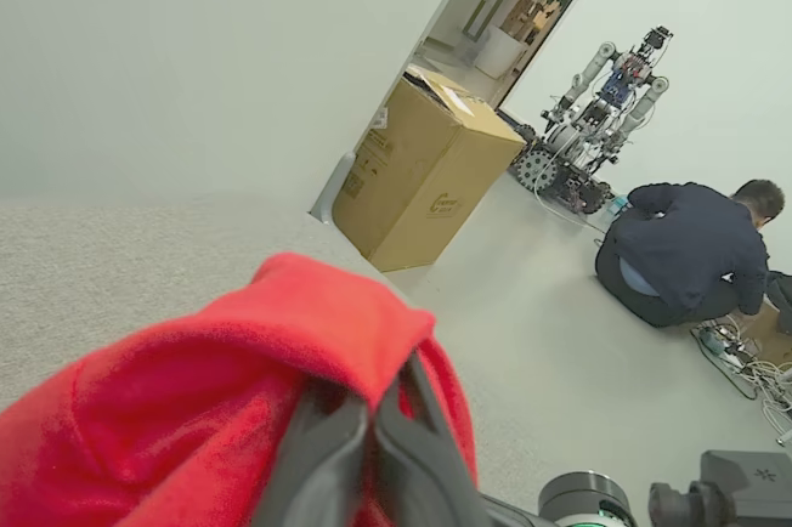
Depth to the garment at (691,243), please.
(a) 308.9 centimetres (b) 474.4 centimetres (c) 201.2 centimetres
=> c
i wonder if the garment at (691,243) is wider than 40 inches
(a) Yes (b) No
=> b
